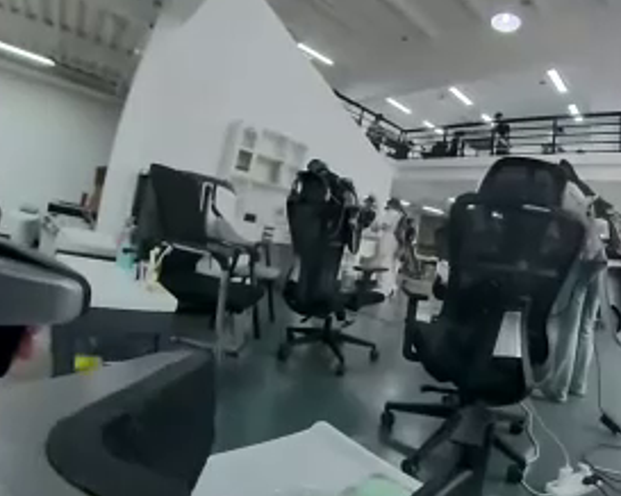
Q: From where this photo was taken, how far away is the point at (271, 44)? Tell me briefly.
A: Relative to the camera, the point at (271, 44) sits at a depth of 434.4 cm.
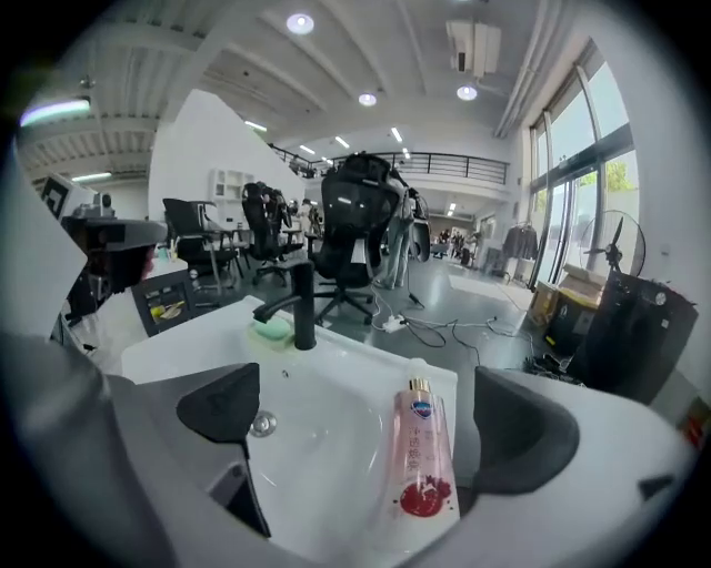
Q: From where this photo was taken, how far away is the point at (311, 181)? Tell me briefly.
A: Relative to the camera, the point at (311, 181) sits at a depth of 628.0 cm.
